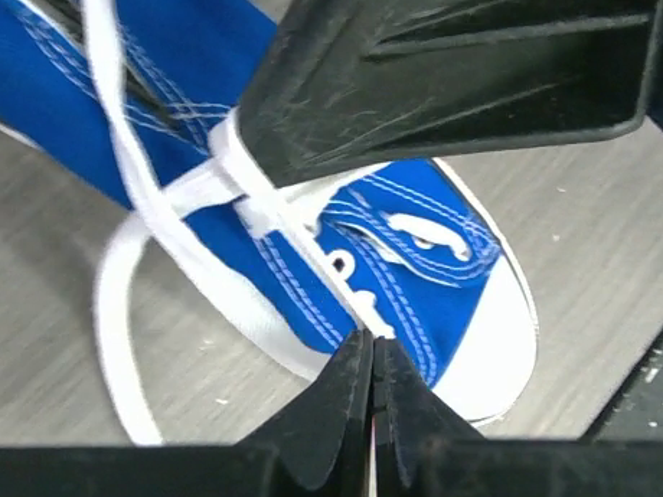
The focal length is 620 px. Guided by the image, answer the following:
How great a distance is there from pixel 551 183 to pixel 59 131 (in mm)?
224

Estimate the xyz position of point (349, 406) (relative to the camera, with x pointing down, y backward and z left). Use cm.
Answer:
(2.4, -9.5, -0.3)

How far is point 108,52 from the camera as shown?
139 millimetres

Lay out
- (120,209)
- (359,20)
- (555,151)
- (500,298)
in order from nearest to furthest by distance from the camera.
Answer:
(359,20) → (120,209) → (500,298) → (555,151)

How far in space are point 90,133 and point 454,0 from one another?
86 millimetres

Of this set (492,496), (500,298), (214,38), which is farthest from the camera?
(500,298)

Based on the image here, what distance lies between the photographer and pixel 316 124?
4.73 inches

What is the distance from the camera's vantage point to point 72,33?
13.7 centimetres

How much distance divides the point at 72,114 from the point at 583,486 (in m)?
0.138

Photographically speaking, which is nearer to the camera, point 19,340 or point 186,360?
point 19,340

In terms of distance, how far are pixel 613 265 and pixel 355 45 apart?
26.5 cm

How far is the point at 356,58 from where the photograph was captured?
0.112 m

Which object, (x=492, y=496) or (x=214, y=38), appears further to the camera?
(x=214, y=38)

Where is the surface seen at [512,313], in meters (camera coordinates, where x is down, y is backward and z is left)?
(0.026, -0.241, -0.072)

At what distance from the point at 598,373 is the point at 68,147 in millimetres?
293

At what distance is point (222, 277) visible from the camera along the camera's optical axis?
0.171m

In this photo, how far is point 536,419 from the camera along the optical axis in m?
0.313

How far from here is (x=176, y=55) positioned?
0.173m

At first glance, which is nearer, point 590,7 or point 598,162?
point 590,7

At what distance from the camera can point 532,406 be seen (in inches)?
12.22

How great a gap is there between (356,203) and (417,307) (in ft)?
0.138

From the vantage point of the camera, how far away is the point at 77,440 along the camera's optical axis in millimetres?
208

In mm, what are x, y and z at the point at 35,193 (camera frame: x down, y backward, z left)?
(-16, -193, 88)
